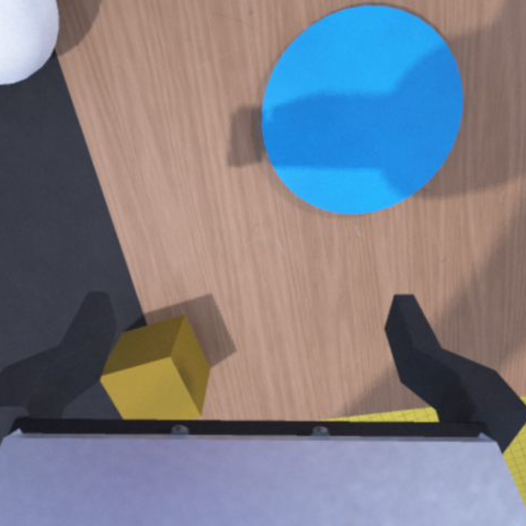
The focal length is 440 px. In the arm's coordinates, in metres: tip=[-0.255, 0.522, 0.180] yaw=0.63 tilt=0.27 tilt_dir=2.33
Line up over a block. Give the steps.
Block: at (158, 373)
Where the gripper would land: (257, 221)
Gap right in the image ≈ -0.050 m
Gap up in the image ≈ -0.071 m
Image right, in the arm's axes = (cos(yaw), sin(yaw)) = (cos(0.63), sin(0.63)) = (0.808, 0.589)
Image up, in the arm's axes = (-sin(yaw), cos(yaw)) = (-0.589, 0.808)
Move = gap right × image right + gap up × image up = -0.050 × (0.808, 0.589) + (-0.071) × (-0.589, 0.808) = (0.001, -0.087) m
Goal = tip + move = (-0.255, 0.522) + (0.001, -0.087) = (-0.254, 0.435) m
Length of the move = √(0.001² + (-0.087)²) = 0.087 m
Lined up to begin with (within 0.02 m)? 0.087 ≥ 0.02, so no
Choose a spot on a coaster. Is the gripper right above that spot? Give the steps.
Coaster: at (362, 110)
Where the gripper would land: (257, 221)
Gap right in the image ≈ 0.048 m
Gap up in the image ≈ 0.058 m
Image right, in the arm's axes = (cos(yaw), sin(yaw)) = (cos(0.63), sin(0.63)) = (0.808, 0.589)
Image up, in the arm's axes = (-sin(yaw), cos(yaw)) = (-0.589, 0.808)
Move = gap right × image right + gap up × image up = 0.048 × (0.808, 0.589) + 0.058 × (-0.589, 0.808) = (0.005, 0.075) m
Goal = tip + move = (-0.255, 0.522) + (0.005, 0.075) = (-0.250, 0.597) m
Length of the move = √(0.005² + 0.075²) = 0.075 m
Lined up (within 0.02 m)? 0.075 ≥ 0.02, so no
